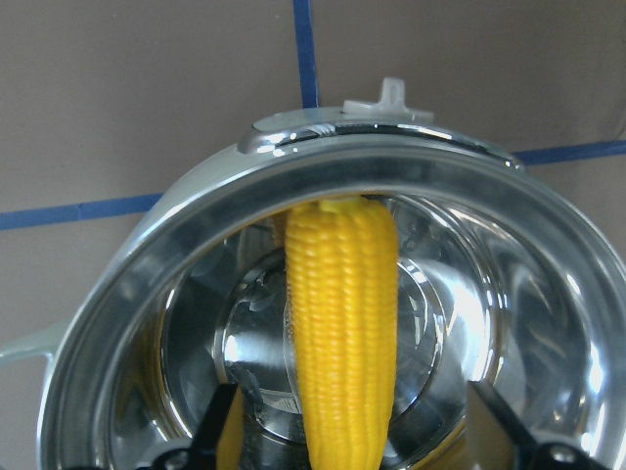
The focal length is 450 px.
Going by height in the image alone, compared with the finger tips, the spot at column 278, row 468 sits lower.
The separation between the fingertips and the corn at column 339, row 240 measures 0.06 m.
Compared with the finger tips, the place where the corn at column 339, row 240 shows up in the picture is higher.
